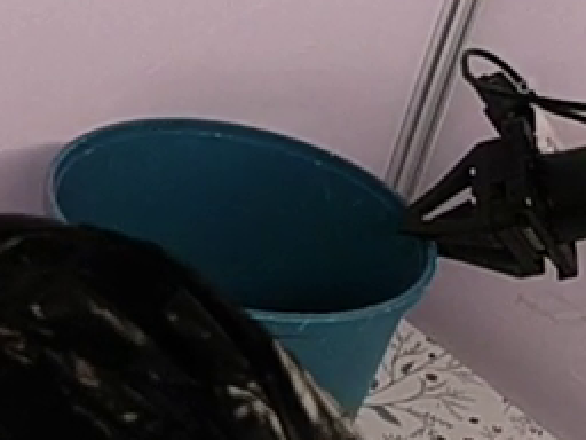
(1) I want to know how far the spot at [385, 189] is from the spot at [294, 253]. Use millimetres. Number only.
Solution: 99
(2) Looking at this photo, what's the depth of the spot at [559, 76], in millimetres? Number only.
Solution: 801
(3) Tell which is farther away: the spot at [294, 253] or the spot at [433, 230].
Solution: spot at [294, 253]
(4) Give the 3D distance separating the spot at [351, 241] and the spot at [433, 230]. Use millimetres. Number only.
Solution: 102
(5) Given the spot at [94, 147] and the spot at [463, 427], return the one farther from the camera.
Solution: spot at [463, 427]
